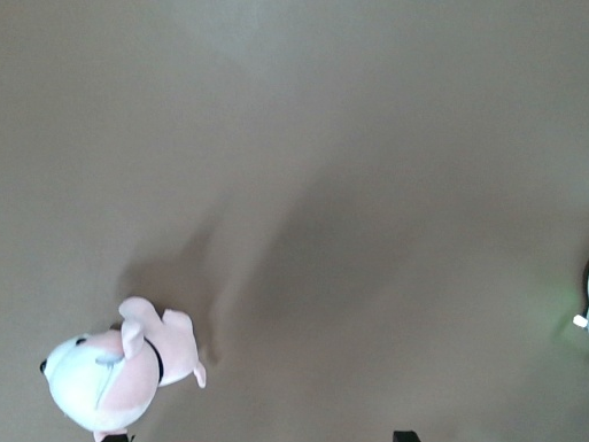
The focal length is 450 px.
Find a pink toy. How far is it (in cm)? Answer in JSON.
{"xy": [106, 375], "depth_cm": 43.2}
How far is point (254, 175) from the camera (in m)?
0.537
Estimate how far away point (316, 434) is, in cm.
68.2
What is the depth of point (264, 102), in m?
0.510
